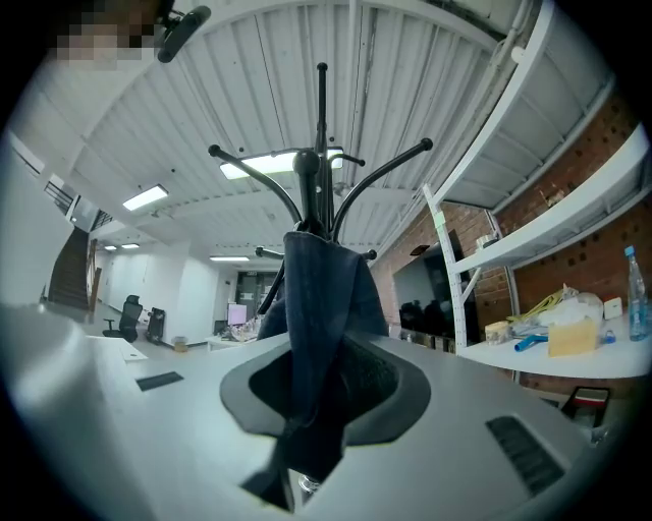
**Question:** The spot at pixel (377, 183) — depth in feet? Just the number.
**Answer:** 6.3

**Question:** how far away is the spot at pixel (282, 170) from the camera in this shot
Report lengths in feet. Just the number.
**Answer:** 4.3

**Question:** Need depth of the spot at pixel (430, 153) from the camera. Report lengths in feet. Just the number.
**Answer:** 4.5

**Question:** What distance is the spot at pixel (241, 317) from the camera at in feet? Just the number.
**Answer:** 8.0

